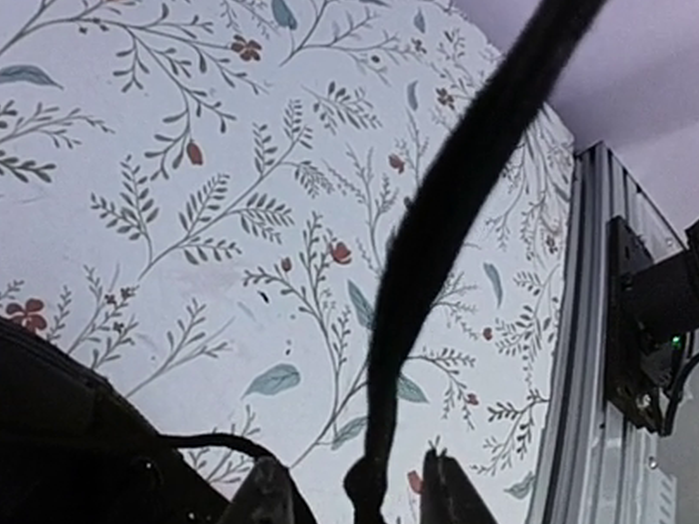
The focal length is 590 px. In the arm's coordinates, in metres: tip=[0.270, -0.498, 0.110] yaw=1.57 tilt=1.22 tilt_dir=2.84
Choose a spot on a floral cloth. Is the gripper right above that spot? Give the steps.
Floral cloth: pixel (137, 88)
Where the gripper would land: (205, 505)
Offset right in the picture ≈ -0.039 m
Offset up in the picture ≈ 0.161 m
Picture right, in the arm's axes = (cos(yaw), sin(yaw)) = (cos(1.57), sin(1.57)) = (0.001, 1.000)
Picture up, in the arm's axes = (-sin(yaw), cos(yaw)) = (-1.000, 0.001)
Move = offset right × picture right + offset up × picture up = -0.039 × (0.001, 1.000) + 0.161 × (-1.000, 0.001) = (-0.161, -0.039) m
Goal = tip + move = (0.270, -0.498) + (-0.161, -0.039) = (0.109, -0.537) m
Length of the move = √((-0.161)² + (-0.039)²) = 0.166 m
Lined up (within 0.02 m)? 0.166 ≥ 0.02, so no
